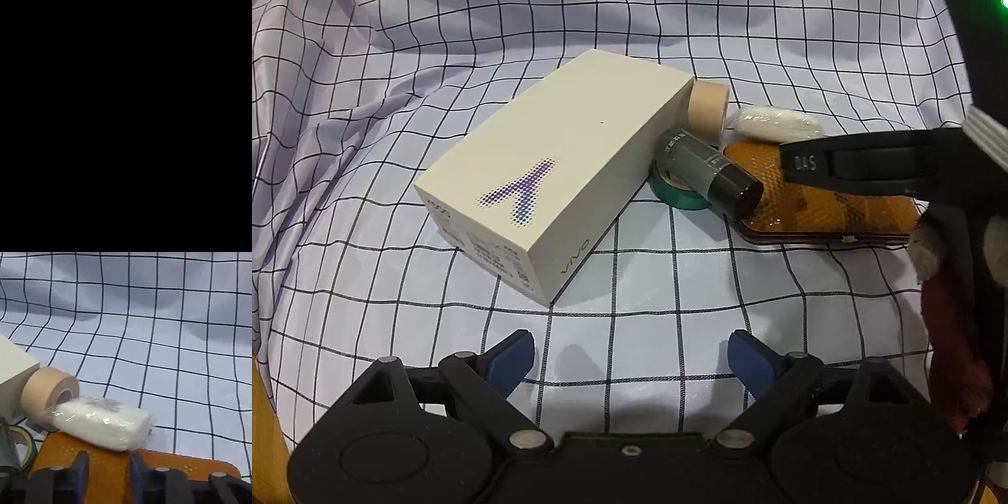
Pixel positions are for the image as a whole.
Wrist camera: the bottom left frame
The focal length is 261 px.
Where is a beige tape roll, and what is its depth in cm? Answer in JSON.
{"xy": [48, 396], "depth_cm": 18.5}
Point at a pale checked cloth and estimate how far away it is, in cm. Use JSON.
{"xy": [190, 321], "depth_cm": 30.7}
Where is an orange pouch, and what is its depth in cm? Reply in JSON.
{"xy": [173, 460], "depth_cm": 17.9}
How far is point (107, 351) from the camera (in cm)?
29.5
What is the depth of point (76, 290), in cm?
32.0
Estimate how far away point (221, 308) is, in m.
0.28
